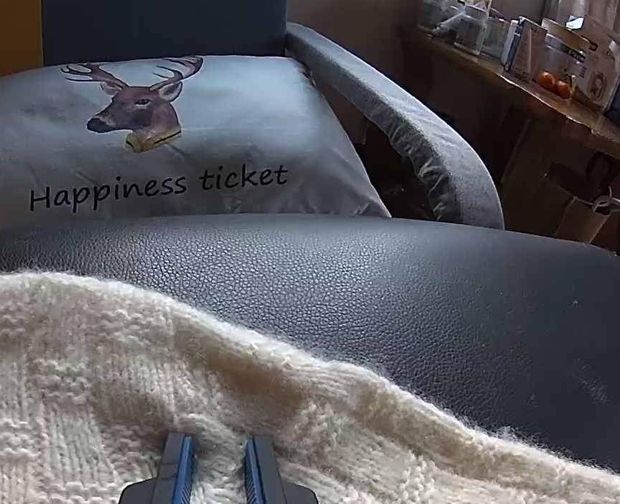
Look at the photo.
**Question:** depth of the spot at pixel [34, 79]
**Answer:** 0.453m.

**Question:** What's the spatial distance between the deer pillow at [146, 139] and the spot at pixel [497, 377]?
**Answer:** 0.403m.

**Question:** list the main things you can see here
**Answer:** I can see a printed pillow, a dark leather-look surface, a cream knitted fabric, a grey padded armrest, gripper jaws, and a wooden surface with assorted items on it.

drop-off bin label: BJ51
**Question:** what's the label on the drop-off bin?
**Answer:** The drop-off bin's label is BJ51.

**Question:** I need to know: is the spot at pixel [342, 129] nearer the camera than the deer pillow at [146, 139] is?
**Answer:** No.

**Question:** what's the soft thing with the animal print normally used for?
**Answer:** It's a pillow, normally used for resting your head or back on.

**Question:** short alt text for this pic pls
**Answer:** Gripper over cream knit near a printed pillow

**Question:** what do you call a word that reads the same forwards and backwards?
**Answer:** It's called a palindrome.

